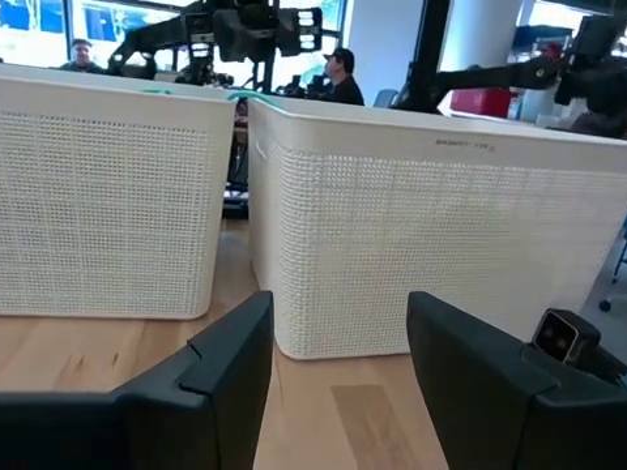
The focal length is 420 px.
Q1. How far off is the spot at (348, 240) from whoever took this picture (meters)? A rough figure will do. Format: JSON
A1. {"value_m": 0.35}

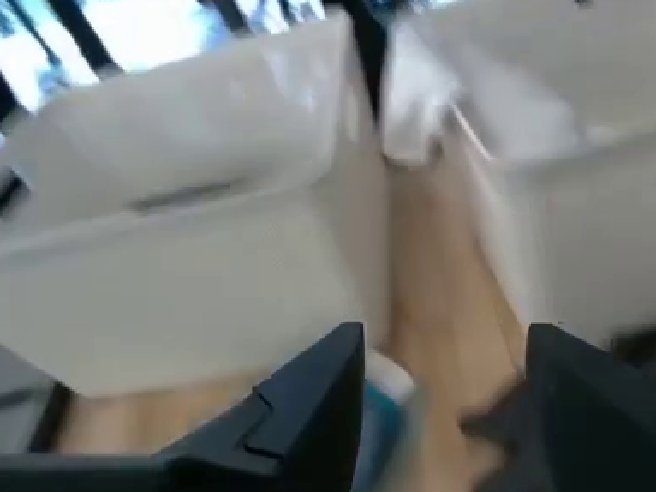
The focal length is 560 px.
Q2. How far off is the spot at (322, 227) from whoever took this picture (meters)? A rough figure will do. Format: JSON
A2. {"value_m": 0.40}

